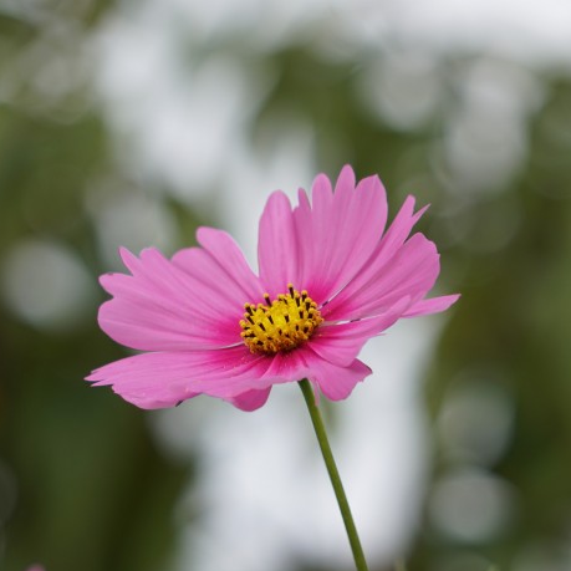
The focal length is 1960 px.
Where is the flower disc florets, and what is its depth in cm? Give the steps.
Position in the image: (280, 322)
Opposite edges: (243, 338), (317, 306)
Span in pixels = √((317 − 243)² + (338 − 306)²) = 81 px
Real span ≈ 1.6 cm
Depth = focal length × real span ÷ span in pixels = 1960 × 1.6 ÷ 81 = 38.7 cm
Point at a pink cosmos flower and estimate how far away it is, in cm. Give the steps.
Position in the image: (273, 304)
Opposite edges: (88, 376), (432, 244)
Span in pixels = √((432 − 88)² + (376 − 244)²) = 368 px
Real span ≈ 6.9 cm
Depth = focal length × real span ÷ span in pixels = 1960 × 6.9 ÷ 368 = 36.8 cm
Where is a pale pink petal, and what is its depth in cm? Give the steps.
Position in the image: (184, 375)
Opposite edges: (90, 380), (276, 380)
Span in pixels = 276 − 90 = 186 px
Real span ≈ 3.3 cm
Depth = focal length × real span ÷ span in pixels = 1960 × 3.3 ÷ 186 = 34.8 cm
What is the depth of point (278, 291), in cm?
37.9
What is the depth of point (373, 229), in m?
0.356
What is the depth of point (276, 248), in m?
0.380
